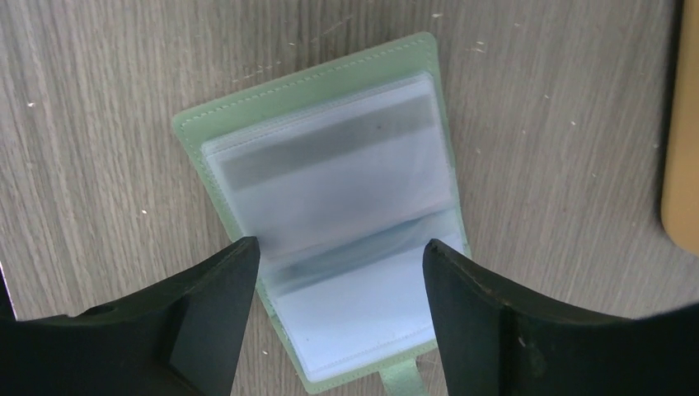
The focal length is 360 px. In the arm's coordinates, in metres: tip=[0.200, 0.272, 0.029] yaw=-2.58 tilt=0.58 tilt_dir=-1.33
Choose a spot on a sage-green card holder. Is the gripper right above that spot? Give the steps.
Sage-green card holder: at (319, 148)
Spot straight below the gripper: (333, 235)
Error right in the picture: about -0.005 m
Error up in the picture: about 0.039 m
Picture right, in the arm's axes = (cos(yaw), sin(yaw)) = (cos(-2.58), sin(-2.58)) = (-0.846, -0.533)
Picture up, in the arm's axes = (-sin(yaw), cos(yaw)) = (0.533, -0.846)
Move = error right * picture right + error up * picture up = -0.005 * (-0.846, -0.533) + 0.039 * (0.533, -0.846) = (0.025, -0.030) m
Target = tip + move = (0.200, 0.272) + (0.025, -0.030) = (0.225, 0.242) m
Distance to move = sqrt(0.025^2 + (-0.030)^2) = 0.039 m
Lined up (within 0.02 m)? 0.039 >= 0.02, so no
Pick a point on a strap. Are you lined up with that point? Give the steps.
Strap: at (401, 379)
Spot straight below the gripper: (333, 235)
Error right in the picture: about 0.042 m
Error up in the picture: about -0.100 m
Picture right, in the arm's axes = (cos(yaw), sin(yaw)) = (cos(-2.58), sin(-2.58)) = (-0.846, -0.533)
Picture up, in the arm's axes = (-sin(yaw), cos(yaw)) = (0.533, -0.846)
Move = error right * picture right + error up * picture up = 0.042 * (-0.846, -0.533) + (-0.100) * (0.533, -0.846) = (-0.089, 0.062) m
Target = tip + move = (0.200, 0.272) + (-0.089, 0.062) = (0.111, 0.334) m
Distance to move = sqrt((-0.089)^2 + 0.062^2) = 0.108 m
Lined up (within 0.02 m)? 0.108 >= 0.02, so no
